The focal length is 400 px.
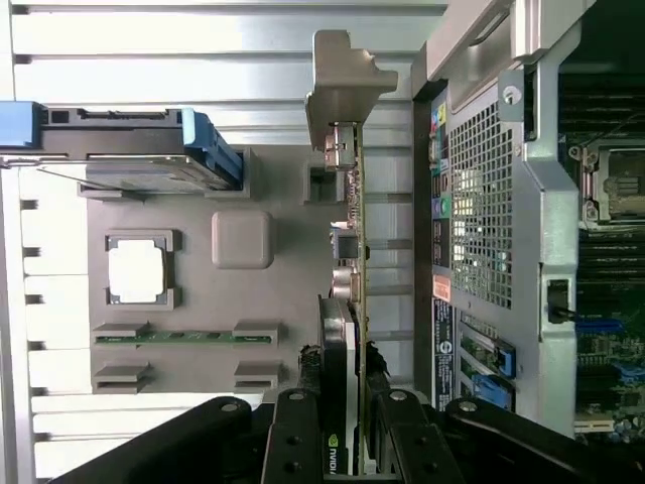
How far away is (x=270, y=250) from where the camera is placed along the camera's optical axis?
194 millimetres

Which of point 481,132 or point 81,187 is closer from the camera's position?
point 481,132

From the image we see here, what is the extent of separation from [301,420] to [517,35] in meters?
0.188

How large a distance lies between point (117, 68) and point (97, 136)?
0.194 meters

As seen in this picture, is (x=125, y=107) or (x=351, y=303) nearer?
(x=351, y=303)

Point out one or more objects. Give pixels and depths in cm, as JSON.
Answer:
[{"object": "open grey metal computer case", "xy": [485, 202], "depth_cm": 23.0}, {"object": "gpu", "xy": [342, 334], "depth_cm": 13.6}, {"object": "grey plastic holder tray", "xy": [273, 291], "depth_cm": 33.3}]

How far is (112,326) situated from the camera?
12.53 inches

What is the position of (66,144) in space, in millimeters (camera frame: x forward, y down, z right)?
(178, -46, -116)

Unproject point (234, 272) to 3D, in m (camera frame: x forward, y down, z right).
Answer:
(0.332, 0.022, -0.073)

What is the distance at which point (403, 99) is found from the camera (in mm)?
335

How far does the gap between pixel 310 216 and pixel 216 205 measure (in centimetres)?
7.9

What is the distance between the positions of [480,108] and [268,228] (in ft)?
0.473

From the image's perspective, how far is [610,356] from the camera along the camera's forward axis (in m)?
0.331

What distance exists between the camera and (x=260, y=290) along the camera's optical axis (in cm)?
33.3

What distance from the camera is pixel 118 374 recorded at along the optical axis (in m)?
0.310

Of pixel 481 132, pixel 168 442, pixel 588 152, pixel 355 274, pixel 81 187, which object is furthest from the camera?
pixel 588 152

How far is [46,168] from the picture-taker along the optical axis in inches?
7.84

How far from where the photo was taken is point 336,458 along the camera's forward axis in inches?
5.23
